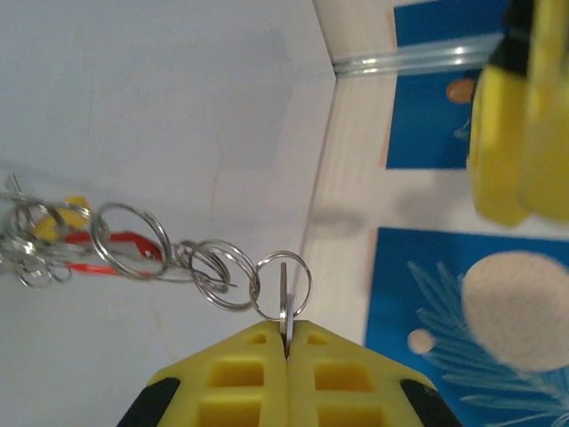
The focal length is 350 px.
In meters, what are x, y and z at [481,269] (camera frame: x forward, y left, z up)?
(0.562, -0.322, -0.091)

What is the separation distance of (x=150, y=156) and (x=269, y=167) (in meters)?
0.232

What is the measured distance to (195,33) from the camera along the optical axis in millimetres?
346

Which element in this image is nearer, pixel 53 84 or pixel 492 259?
pixel 53 84

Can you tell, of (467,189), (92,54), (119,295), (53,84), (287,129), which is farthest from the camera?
(467,189)

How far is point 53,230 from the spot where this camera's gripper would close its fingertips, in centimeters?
19.9

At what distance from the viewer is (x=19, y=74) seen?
20.5cm

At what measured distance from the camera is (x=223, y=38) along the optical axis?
1.282ft

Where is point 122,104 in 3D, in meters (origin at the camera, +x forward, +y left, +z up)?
(0.273, 0.126, 0.086)

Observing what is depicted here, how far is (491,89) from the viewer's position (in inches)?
5.43

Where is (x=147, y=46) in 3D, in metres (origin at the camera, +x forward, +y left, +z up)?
(0.292, 0.114, 0.140)

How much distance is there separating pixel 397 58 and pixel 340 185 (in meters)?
0.325

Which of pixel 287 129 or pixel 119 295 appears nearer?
pixel 119 295

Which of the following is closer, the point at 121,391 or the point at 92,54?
the point at 92,54

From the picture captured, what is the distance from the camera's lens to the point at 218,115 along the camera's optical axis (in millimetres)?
390

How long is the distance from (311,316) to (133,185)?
1.445ft

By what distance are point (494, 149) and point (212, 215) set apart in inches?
11.99

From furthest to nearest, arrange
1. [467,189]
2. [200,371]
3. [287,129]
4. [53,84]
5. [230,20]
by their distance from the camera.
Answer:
1. [467,189]
2. [287,129]
3. [230,20]
4. [53,84]
5. [200,371]

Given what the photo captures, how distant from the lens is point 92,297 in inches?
10.18

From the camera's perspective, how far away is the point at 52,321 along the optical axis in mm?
231

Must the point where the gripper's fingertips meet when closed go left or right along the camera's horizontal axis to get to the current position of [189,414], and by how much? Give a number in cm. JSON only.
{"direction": "left", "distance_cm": 1.6}

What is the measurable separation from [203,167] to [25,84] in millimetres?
179

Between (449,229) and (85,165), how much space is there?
0.563 metres

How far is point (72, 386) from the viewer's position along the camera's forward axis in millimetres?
247

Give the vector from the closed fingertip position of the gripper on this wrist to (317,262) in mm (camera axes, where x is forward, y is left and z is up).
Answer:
(565, -65, -59)

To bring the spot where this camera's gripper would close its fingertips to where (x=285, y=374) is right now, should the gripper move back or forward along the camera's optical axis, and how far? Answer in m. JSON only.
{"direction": "back", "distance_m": 0.028}

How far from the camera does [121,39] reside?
268mm
